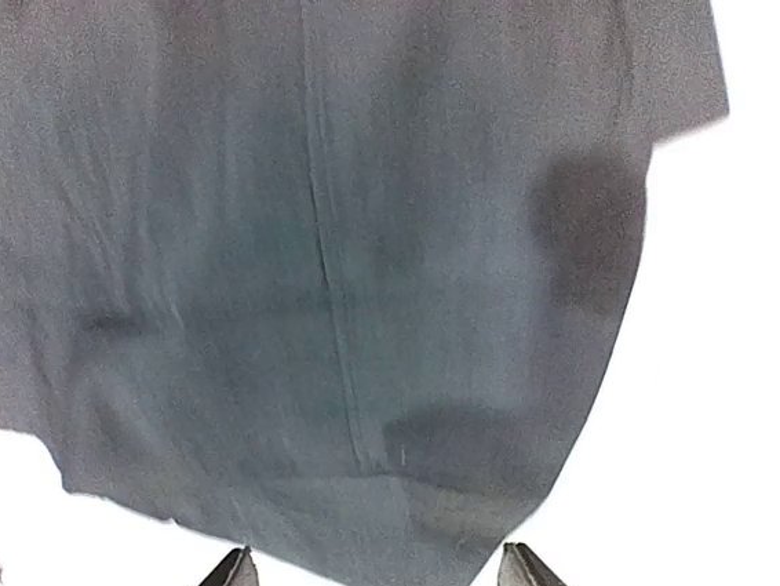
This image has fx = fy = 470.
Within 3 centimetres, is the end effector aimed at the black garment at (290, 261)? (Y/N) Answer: N.
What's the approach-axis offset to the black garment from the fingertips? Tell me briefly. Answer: Around 10.1 centimetres to go.
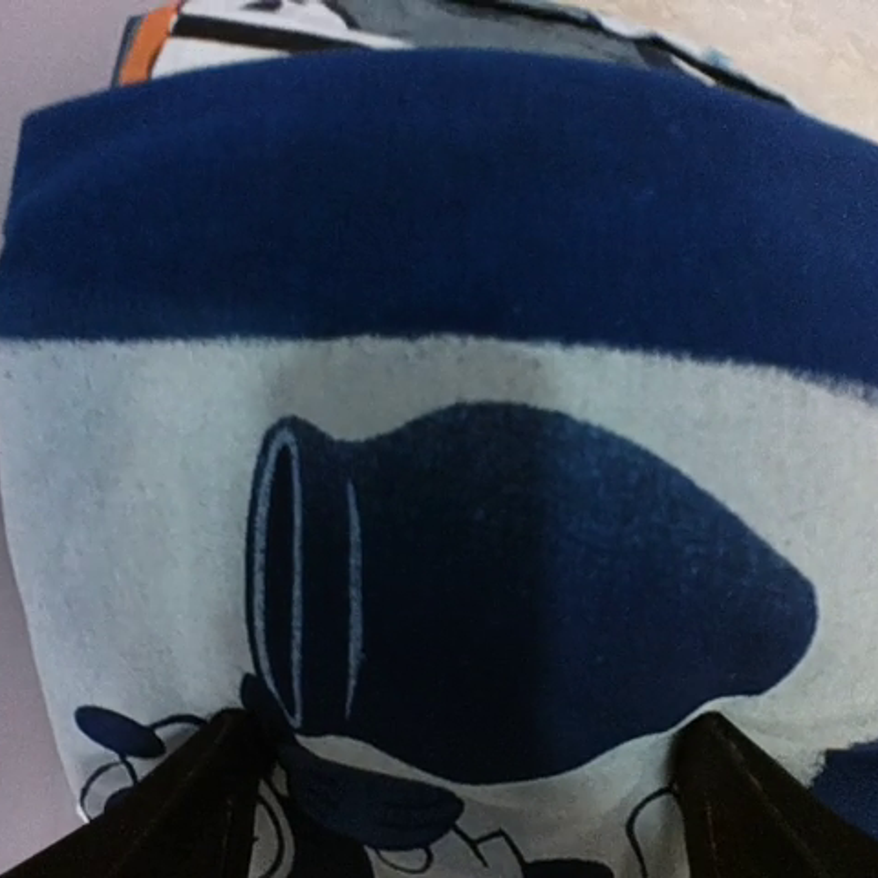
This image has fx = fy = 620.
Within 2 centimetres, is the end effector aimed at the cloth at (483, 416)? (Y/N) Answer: N.
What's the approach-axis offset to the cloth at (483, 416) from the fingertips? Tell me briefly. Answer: Around 1.6 centimetres to go.
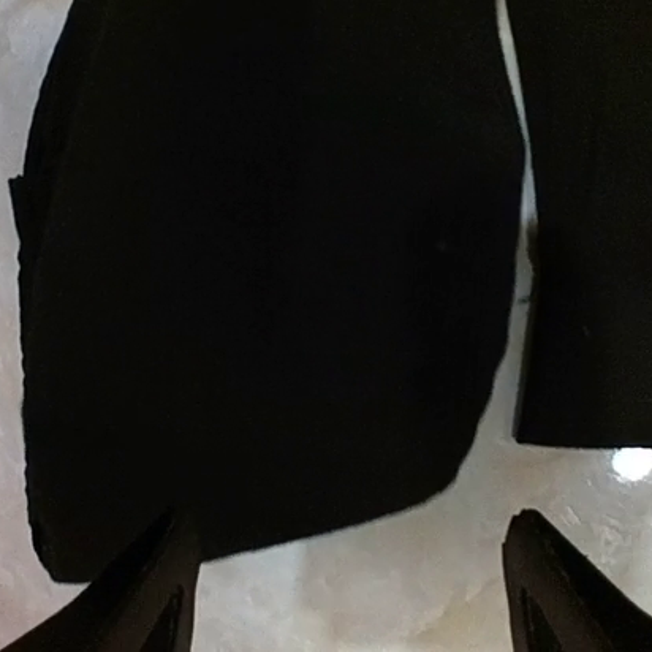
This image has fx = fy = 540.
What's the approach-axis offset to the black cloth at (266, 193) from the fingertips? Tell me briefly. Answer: Around 9.5 centimetres to go.
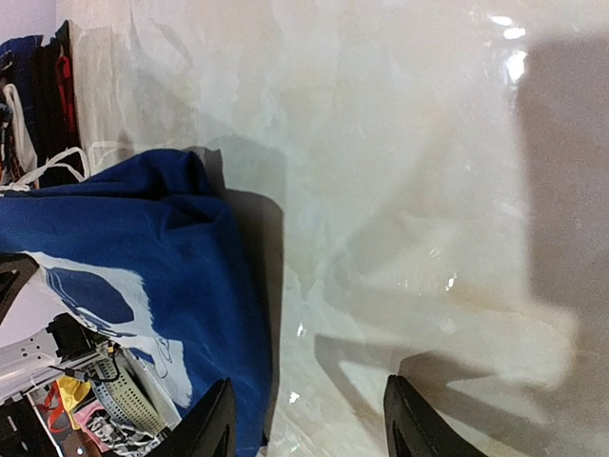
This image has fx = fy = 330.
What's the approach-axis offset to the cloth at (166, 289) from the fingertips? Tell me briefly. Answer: Around 4.6 centimetres to go.
